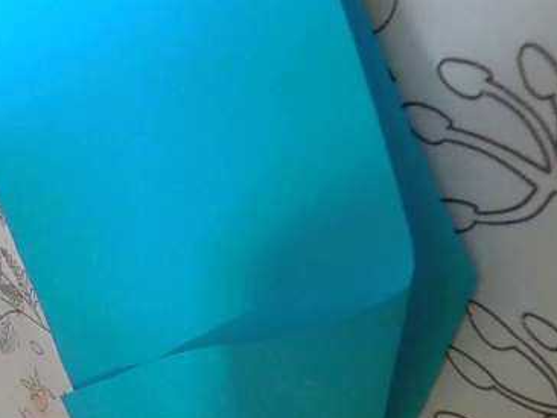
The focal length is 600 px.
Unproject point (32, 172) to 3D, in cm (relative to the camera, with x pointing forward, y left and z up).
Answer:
(11.0, 4.6, 0.7)

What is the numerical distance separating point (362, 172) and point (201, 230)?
0.029m

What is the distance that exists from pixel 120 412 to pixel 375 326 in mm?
66

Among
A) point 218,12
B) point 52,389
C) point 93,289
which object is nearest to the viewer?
point 218,12

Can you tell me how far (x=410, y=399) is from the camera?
6.5 cm

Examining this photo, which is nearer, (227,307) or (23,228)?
(227,307)

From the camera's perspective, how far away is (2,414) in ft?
0.566

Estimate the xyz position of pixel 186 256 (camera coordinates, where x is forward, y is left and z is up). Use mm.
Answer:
(86, 13, -7)

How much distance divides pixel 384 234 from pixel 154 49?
39 millimetres

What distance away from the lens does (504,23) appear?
5.2cm

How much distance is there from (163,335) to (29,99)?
0.048 metres

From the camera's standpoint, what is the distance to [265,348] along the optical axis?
79mm

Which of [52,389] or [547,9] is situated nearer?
[547,9]

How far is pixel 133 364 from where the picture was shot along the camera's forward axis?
0.341ft

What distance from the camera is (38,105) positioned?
10.2cm

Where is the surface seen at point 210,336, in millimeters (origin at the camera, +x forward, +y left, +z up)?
(87, 10, -19)

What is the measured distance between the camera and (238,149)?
0.239ft

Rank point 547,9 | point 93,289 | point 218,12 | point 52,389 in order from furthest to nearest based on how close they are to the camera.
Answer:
point 52,389 → point 93,289 → point 218,12 → point 547,9

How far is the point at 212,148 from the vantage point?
76 mm

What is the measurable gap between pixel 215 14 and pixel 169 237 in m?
0.033

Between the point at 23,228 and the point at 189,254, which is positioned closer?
the point at 189,254

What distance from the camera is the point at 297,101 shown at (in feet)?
0.214
